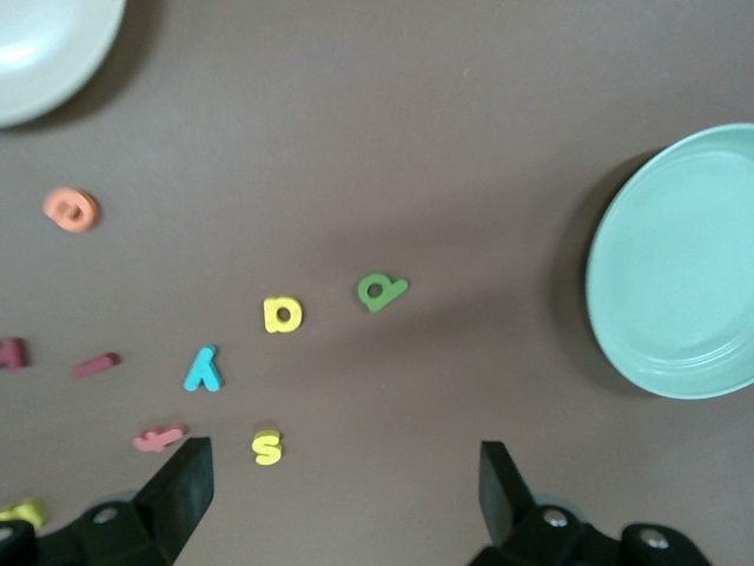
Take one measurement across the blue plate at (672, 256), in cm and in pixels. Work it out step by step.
True size ≈ 18.5 cm
Edge pixels: (669, 147), (669, 396)
Size in pixels = 396 - 147 = 249 px
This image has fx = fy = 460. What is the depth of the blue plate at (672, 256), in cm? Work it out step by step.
Depth = focal length × true size / size in pixels = 460 × 18.5 / 249 = 34.2 cm
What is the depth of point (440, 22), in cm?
29.0
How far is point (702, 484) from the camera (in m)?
0.40
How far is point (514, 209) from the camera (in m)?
0.32
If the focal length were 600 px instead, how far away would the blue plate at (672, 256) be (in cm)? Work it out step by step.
Depth = focal length × true size / size in pixels = 600 × 18.5 / 249 = 44.6 cm
